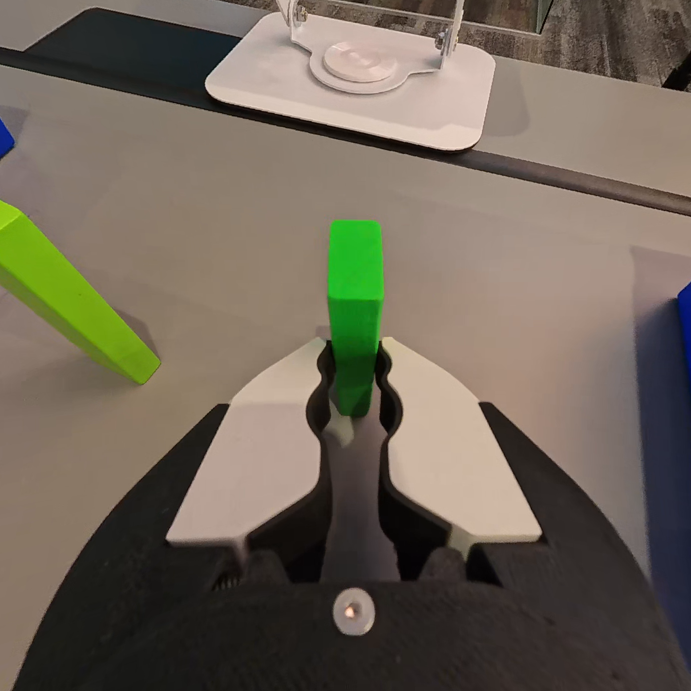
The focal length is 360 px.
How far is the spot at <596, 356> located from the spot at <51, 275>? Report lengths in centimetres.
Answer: ~24.1 cm.
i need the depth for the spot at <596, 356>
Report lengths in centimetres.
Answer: ~18.8 cm.
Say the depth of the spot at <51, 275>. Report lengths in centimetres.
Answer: ~12.0 cm.
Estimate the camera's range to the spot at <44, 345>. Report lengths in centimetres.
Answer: ~18.7 cm.
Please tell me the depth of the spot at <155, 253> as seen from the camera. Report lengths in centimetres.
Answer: ~21.9 cm.
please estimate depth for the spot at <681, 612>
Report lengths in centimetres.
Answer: ~13.1 cm.
